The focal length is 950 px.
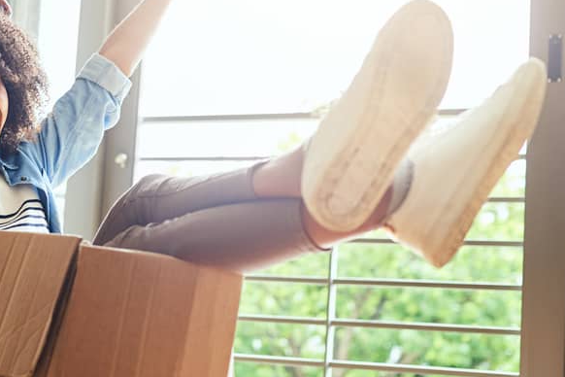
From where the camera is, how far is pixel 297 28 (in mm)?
5025

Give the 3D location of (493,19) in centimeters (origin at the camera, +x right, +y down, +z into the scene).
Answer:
(102, -82, 480)

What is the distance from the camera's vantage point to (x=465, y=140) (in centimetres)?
118

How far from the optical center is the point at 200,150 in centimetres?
381

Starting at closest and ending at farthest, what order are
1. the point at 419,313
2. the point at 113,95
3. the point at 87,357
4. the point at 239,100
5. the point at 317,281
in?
1. the point at 87,357
2. the point at 113,95
3. the point at 317,281
4. the point at 239,100
5. the point at 419,313

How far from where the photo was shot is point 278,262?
4.25 ft

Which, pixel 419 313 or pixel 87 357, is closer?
pixel 87 357

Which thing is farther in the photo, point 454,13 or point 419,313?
point 419,313

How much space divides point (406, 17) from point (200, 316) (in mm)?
453

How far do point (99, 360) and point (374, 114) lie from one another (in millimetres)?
447

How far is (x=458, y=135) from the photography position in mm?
1194

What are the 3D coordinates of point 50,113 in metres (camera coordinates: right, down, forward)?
(-0.46, -0.15, 1.86)

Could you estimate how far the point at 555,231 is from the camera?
280cm

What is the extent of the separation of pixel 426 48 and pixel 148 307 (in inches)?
18.4

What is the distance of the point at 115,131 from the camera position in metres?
3.35

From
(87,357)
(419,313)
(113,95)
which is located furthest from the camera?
(419,313)

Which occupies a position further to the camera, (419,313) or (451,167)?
(419,313)

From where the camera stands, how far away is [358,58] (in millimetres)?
4746

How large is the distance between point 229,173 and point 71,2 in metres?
2.39

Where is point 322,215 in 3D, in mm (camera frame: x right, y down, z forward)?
(47, 32, 1138)

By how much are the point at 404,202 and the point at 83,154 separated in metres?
0.91

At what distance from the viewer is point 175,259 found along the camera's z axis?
122 cm

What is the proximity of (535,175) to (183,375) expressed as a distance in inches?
73.5
